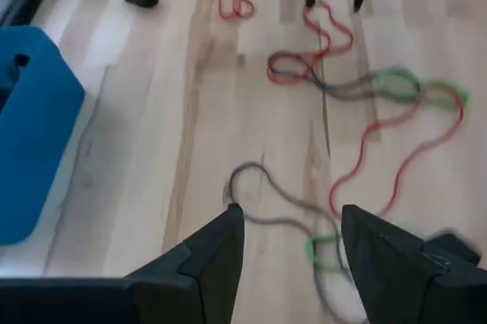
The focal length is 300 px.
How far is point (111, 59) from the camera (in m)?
0.323
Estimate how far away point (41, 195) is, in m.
0.247
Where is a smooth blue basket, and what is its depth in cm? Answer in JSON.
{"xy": [17, 159], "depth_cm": 22.3}
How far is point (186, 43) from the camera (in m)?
0.321
